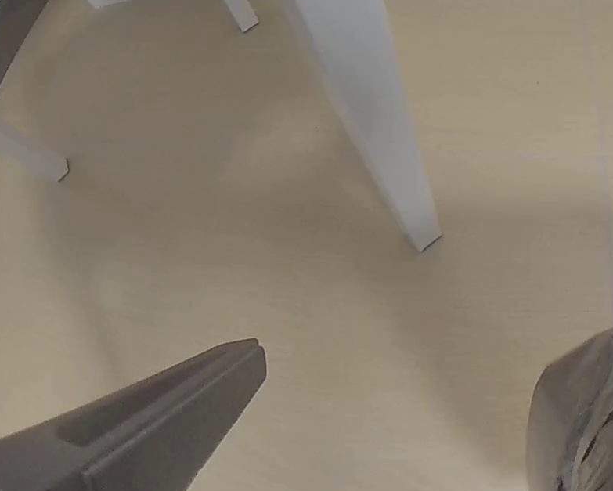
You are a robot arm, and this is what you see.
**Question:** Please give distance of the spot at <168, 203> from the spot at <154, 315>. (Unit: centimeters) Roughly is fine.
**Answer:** 12 centimeters

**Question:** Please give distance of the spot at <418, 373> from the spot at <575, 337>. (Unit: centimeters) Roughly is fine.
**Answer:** 13 centimeters

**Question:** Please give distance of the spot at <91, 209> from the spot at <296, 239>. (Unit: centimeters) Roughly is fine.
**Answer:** 29 centimeters

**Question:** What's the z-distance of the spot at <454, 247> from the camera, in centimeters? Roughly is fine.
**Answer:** 34 centimeters

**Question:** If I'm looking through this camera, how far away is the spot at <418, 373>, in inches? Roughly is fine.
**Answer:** 13 inches

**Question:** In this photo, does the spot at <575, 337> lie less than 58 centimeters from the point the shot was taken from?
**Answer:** Yes

